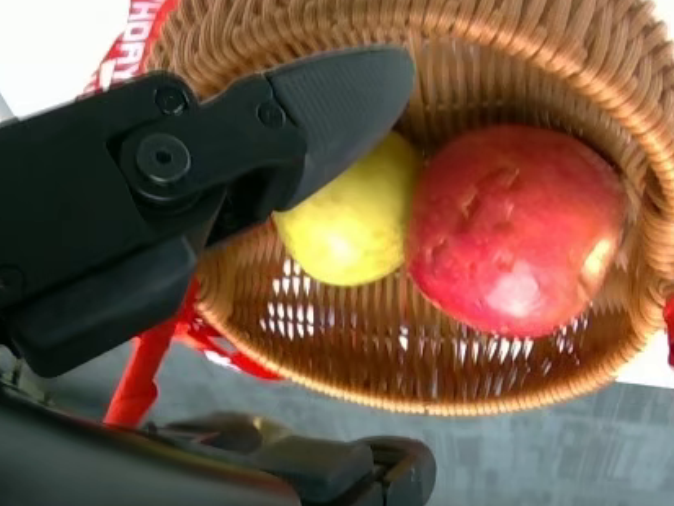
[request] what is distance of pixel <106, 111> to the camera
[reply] about 8.4 cm
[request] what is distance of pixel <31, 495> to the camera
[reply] about 6.0 cm
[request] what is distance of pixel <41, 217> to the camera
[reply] about 7.6 cm
